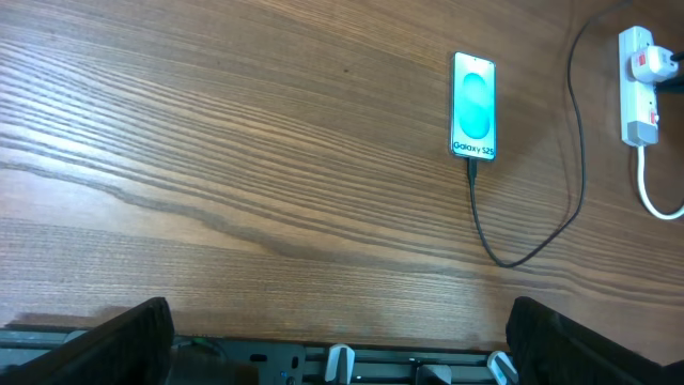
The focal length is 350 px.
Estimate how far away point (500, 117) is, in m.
0.49
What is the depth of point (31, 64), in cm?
31.0
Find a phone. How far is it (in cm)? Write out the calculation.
Location: (473, 97)
Edge pixels: (473, 157), (476, 56)
Size in pixels = √((476 − 473)² + (157 − 56)²) = 101 px
Physical size ≈ 14.2 cm
Depth = focal length × physical size ÷ size in pixels = 350 × 14.2 ÷ 101 = 49.2 cm
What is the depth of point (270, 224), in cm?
36.3
